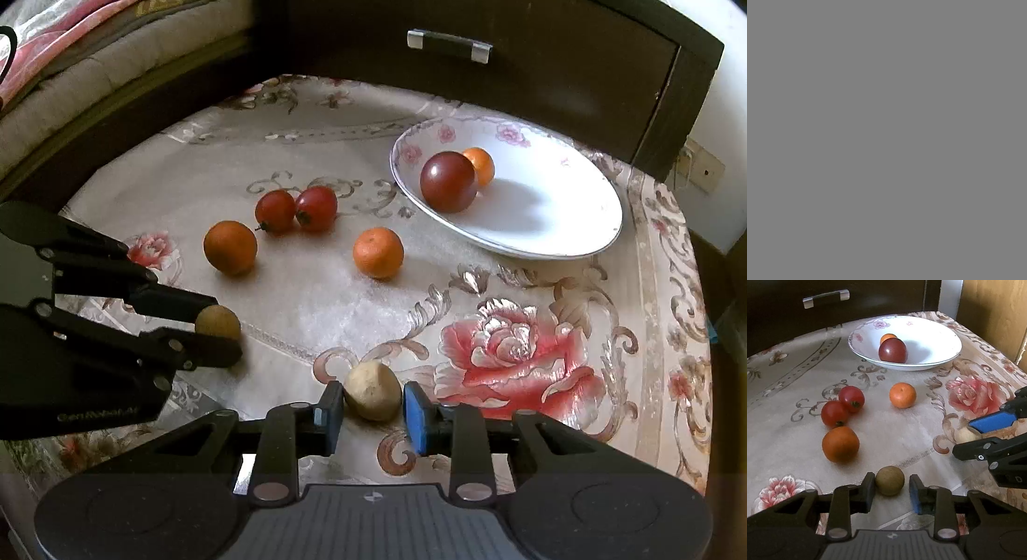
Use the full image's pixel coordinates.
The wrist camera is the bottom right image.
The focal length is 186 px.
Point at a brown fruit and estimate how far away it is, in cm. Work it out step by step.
Location: (890, 480)
Opposite edges: (890, 465), (890, 497)
Apparent span = 497 - 465 = 32 px
Physical span ≈ 2.6 cm
Depth = focal length * physical span / apparent span = 186 * 2.6 / 32 = 15.1 cm
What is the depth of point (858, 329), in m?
0.27
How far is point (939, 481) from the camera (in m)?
0.16
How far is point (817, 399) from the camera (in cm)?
21.4
